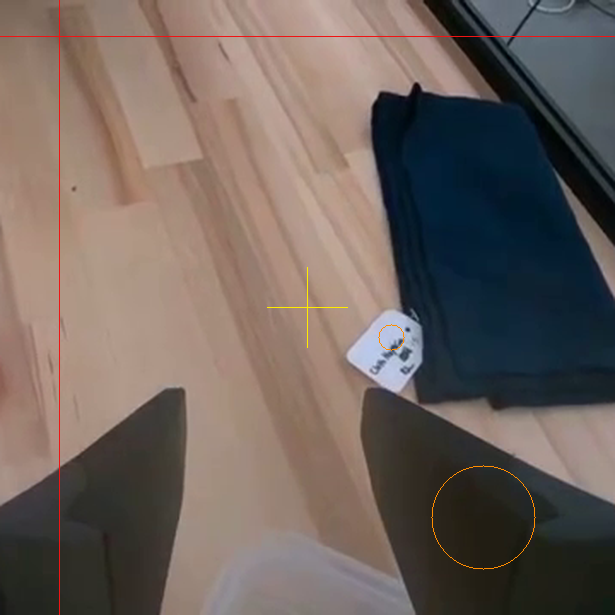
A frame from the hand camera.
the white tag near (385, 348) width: 3.6 cm
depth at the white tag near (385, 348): 31.4 cm
